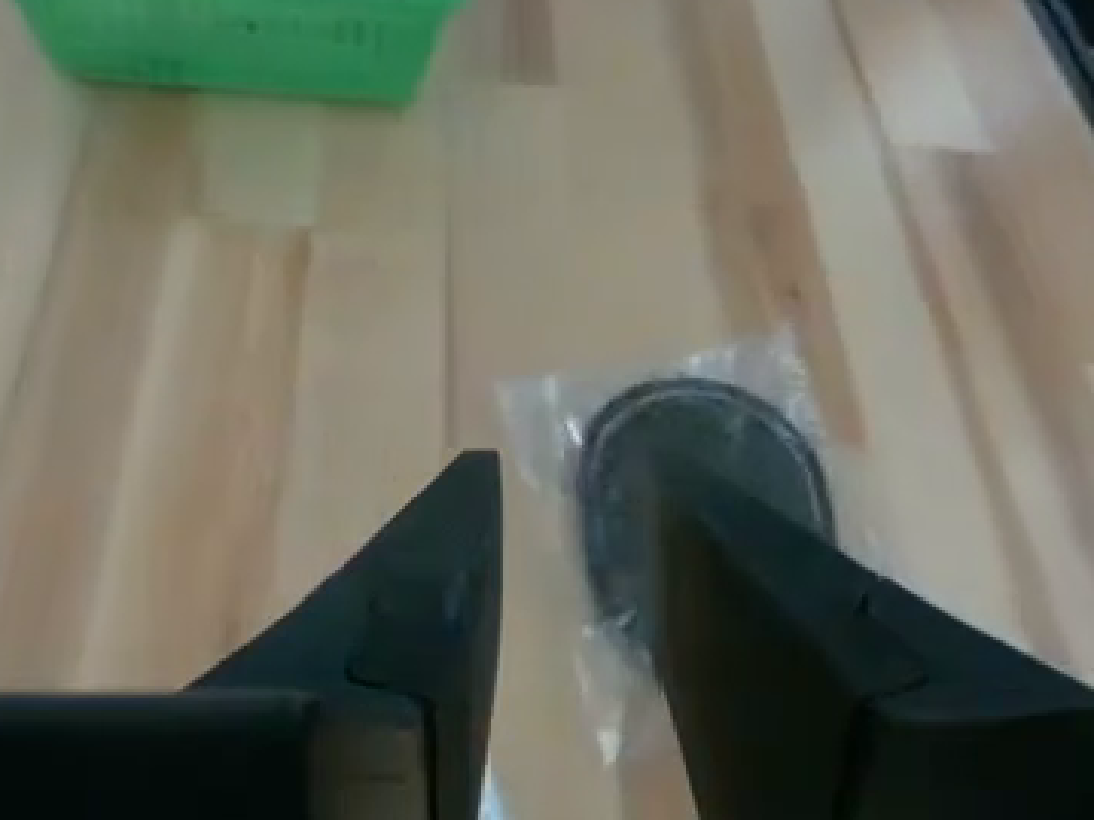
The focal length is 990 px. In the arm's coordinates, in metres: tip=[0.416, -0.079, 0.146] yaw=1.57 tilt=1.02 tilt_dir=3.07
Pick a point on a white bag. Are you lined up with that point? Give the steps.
White bag: pixel (632, 522)
Going straight down, the gripper lands at: (465, 816)
Offset right in the picture ≈ 0.046 m
Offset up in the picture ≈ 0.077 m
Picture right, in the arm's axes = (cos(yaw), sin(yaw)) = (cos(1.57), sin(1.57)) = (0.001, 1.000)
Picture up, in the arm's axes = (-sin(yaw), cos(yaw)) = (-1.000, 0.001)
Move = offset right · picture right + offset up · picture up = 0.046 · (0.001, 1.000) + 0.077 · (-1.000, 0.001) = (-0.077, 0.046) m
Target = tip + move = (0.416, -0.079) + (-0.077, 0.046) = (0.339, -0.033) m
Length of the move = √((-0.077)² + 0.046²) = 0.090 m
Lined up (within 0.02 m)? 0.090 ≥ 0.02, so no
